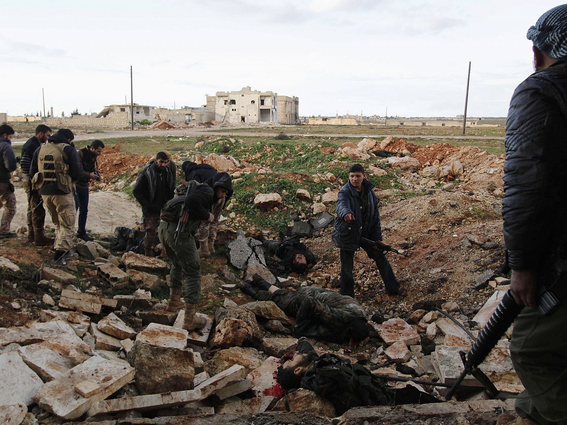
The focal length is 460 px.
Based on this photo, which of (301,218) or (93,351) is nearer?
(93,351)

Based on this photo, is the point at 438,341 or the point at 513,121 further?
the point at 438,341

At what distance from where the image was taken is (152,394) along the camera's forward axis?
130 inches

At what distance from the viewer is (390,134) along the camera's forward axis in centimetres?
3410

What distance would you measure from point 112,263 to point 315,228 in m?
4.49

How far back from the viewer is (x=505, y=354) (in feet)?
12.8

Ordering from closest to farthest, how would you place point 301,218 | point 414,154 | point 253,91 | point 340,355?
point 340,355
point 301,218
point 414,154
point 253,91

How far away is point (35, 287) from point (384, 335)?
13.7 ft

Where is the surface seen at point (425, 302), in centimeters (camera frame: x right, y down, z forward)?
(184, 116, 601)

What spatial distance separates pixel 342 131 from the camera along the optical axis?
130 ft

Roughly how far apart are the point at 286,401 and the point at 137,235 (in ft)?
18.0

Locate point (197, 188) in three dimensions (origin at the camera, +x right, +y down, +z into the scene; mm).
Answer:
(-992, -280, 5252)

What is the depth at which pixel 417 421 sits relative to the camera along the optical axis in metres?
2.73

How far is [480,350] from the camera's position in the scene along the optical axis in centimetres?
250

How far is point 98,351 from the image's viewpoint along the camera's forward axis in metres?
4.22

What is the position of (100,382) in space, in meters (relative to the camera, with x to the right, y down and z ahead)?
(-1.32, 1.23, 3.27)

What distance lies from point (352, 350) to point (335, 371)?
6.17 ft

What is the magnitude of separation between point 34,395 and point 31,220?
15.2 ft

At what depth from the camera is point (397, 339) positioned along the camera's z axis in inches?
199

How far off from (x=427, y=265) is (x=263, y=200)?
459 cm

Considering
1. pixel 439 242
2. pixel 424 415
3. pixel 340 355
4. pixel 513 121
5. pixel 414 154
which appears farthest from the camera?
pixel 414 154

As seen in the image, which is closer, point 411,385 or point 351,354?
point 411,385

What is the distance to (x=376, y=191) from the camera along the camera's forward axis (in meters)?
11.7
